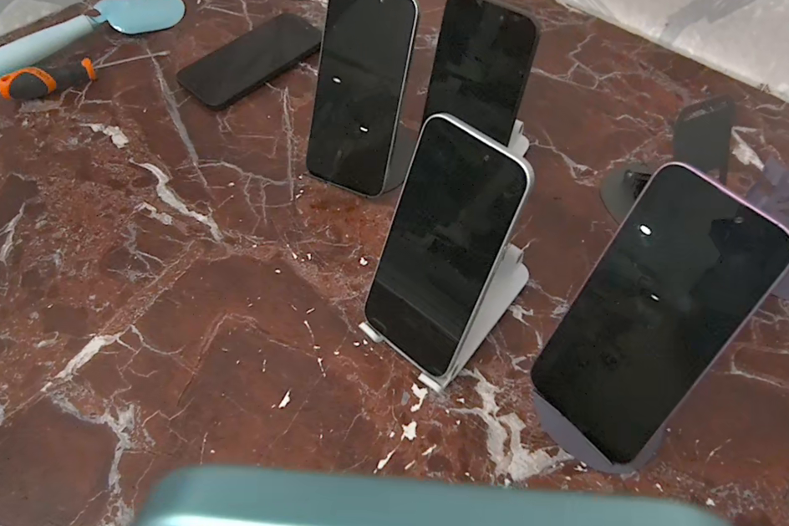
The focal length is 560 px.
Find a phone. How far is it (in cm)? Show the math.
Location: (257, 57)
Edges: (193, 94), (312, 25)
Size in pixels = √((312 - 193)² + (94 - 25)²) = 138 px
True size ≈ 14.4 cm
Distance = focal length × true size / size in pixels = 560 × 14.4 / 138 = 58.4 cm
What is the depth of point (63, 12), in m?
0.626
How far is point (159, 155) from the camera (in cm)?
49.7
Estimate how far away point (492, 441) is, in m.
0.353
